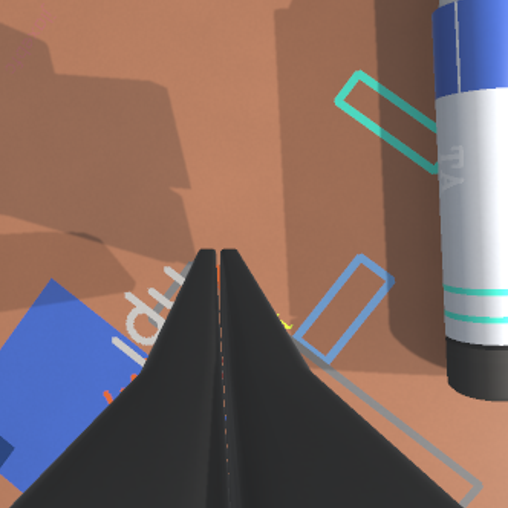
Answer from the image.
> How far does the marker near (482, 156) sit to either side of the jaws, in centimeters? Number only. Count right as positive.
5.0
